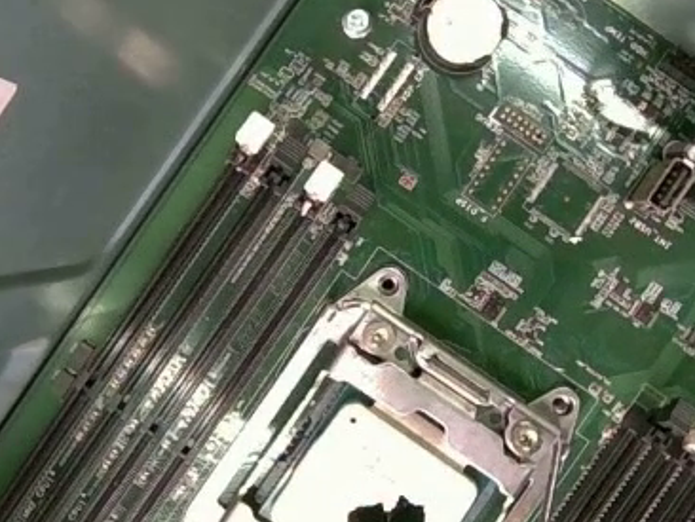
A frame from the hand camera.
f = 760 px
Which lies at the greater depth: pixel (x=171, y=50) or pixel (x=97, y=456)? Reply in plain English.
Pixel (x=97, y=456) is deeper.
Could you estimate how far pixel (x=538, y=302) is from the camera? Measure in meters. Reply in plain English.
That's 0.201 metres.
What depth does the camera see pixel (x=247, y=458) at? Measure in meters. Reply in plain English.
It's 0.200 metres away.
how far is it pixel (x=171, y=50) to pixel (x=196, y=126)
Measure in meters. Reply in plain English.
Close to 0.050 metres.
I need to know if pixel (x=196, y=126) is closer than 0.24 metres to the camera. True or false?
True
